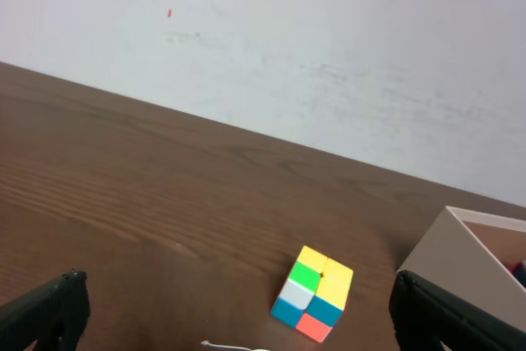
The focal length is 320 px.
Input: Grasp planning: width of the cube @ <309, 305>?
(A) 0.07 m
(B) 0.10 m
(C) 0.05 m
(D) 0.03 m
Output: C
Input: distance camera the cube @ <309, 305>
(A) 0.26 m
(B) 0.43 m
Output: A
